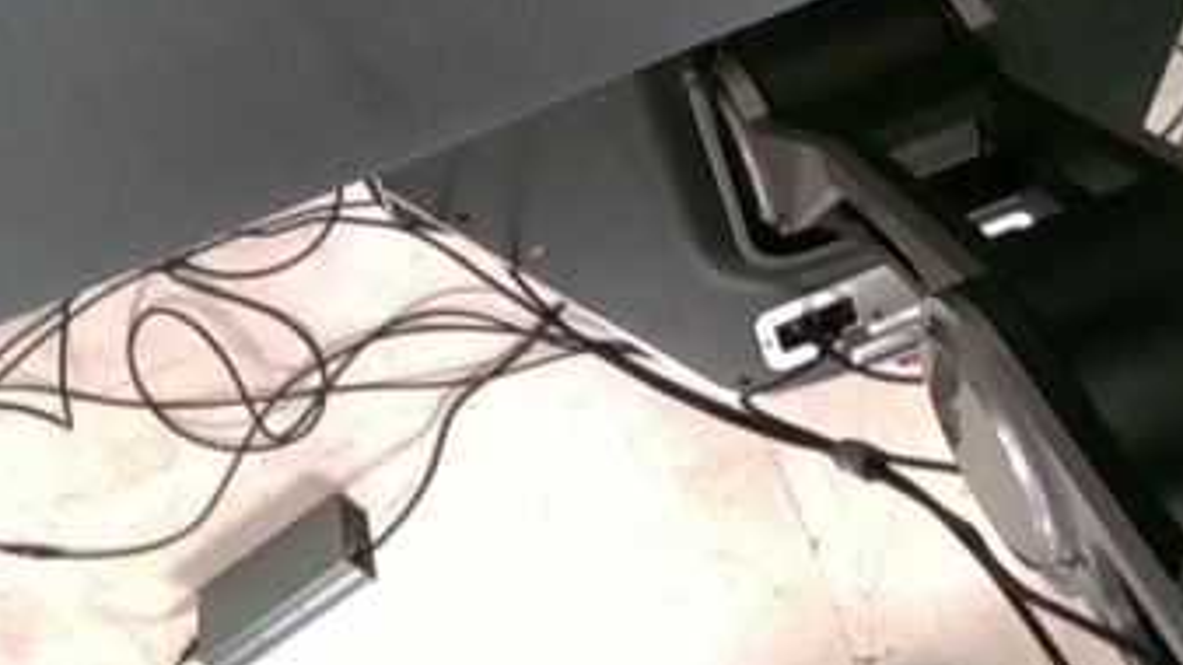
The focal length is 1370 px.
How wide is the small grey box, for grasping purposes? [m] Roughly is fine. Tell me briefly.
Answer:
It's about 0.1 m across.
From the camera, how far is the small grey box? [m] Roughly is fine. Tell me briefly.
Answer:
Its depth is about 1.4 m.
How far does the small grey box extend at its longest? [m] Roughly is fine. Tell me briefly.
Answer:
It's about 0.2 m long.
